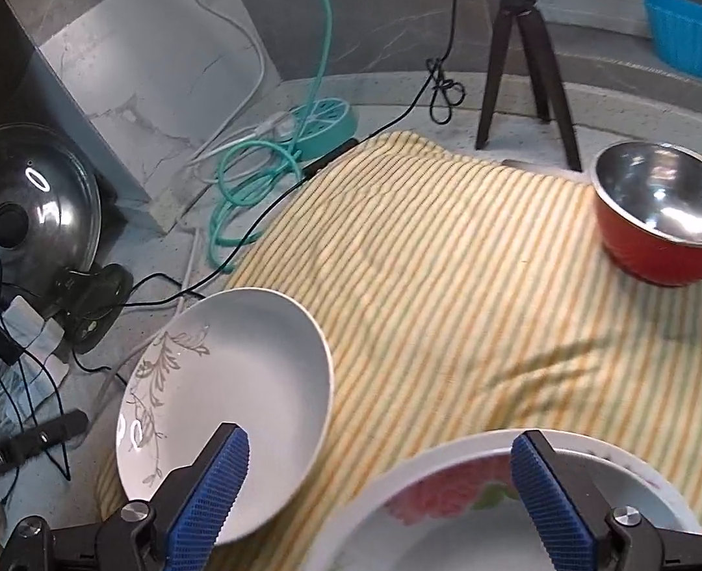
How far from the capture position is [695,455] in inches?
5.33

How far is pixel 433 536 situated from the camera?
0.15 m

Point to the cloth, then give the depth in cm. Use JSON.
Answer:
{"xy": [458, 279], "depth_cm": 25.8}

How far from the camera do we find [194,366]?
28.8 centimetres

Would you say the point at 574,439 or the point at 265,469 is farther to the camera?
the point at 265,469

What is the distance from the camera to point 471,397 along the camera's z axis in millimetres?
204

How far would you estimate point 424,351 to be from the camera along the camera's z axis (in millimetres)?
233

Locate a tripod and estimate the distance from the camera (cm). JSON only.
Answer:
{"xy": [529, 36], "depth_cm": 26.2}

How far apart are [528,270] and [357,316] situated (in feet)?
0.38

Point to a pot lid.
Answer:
(10,220)

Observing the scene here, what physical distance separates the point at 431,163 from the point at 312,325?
19.9 cm

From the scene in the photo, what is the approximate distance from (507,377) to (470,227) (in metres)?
0.12

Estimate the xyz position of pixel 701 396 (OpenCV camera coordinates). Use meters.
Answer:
(0.191, 0.055, 0.151)

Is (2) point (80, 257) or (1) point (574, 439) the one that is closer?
(1) point (574, 439)

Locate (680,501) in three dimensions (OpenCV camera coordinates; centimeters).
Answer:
(14.4, 9.0, 11.1)

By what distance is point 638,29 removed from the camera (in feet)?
1.03

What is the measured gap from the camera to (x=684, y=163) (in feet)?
0.64

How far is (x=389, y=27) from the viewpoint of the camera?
0.42m

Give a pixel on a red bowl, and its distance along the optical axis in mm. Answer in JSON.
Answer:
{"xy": [666, 220], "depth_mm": 208}

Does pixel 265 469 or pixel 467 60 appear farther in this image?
pixel 467 60

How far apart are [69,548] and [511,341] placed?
0.22 meters
